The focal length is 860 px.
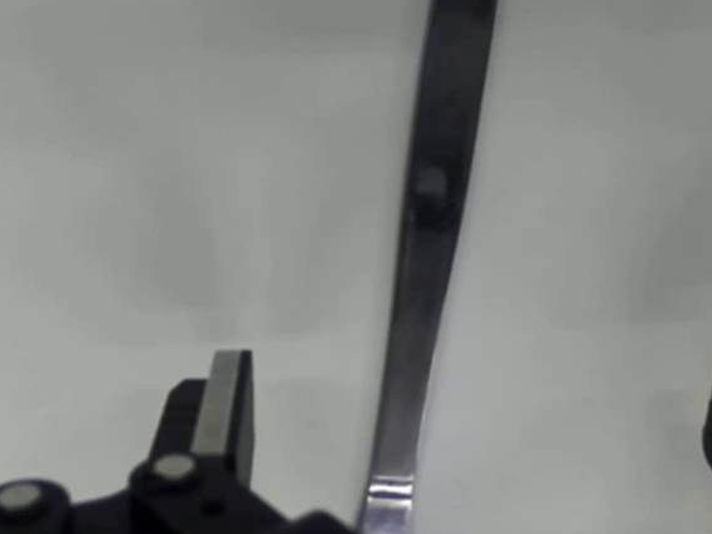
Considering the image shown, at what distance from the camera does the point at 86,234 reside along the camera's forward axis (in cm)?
15.6

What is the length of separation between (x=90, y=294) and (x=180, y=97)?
41 mm

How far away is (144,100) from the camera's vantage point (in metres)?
0.150

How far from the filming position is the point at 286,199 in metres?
0.158

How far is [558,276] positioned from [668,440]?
0.043 metres

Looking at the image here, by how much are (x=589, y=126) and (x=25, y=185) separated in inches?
4.01

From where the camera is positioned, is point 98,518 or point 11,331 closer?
point 98,518

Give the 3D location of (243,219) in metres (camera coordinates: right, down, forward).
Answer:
(-0.021, -0.009, 0.158)

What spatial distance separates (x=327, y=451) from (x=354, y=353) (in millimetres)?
22

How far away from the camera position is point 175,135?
0.152 metres

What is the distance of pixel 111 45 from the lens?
0.482 feet

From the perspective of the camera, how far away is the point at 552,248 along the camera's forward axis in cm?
16.4

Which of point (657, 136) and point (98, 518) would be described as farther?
point (657, 136)

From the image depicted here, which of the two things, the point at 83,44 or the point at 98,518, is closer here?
the point at 98,518

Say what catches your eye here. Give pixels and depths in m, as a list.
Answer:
- knife [429, 228]: 0.161 m

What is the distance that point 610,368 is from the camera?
0.173m

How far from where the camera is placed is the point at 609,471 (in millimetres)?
180

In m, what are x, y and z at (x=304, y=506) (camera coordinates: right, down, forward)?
(-0.011, 0.050, 0.177)
